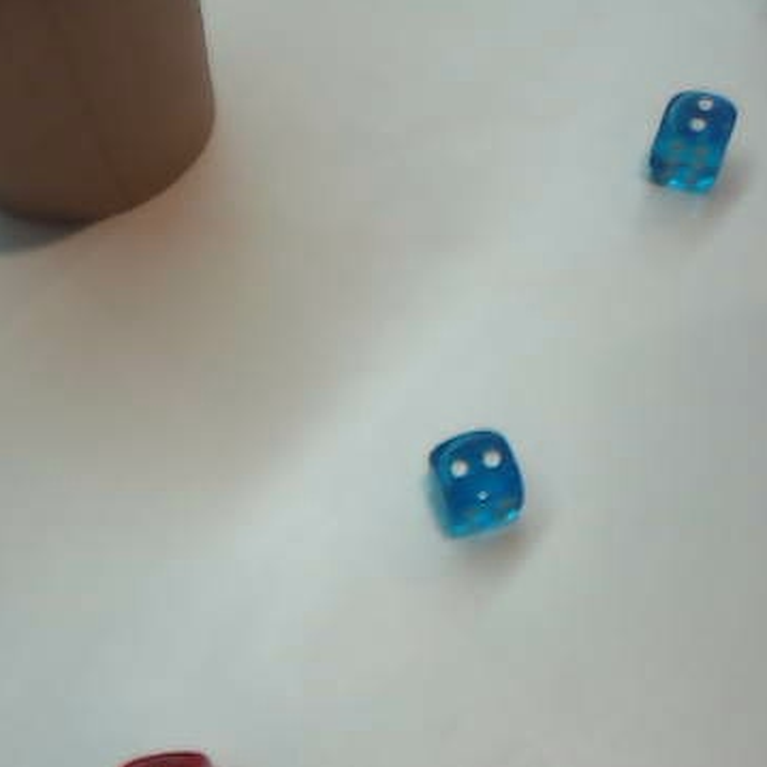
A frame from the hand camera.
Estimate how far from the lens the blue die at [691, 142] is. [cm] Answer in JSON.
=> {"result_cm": 16.0}
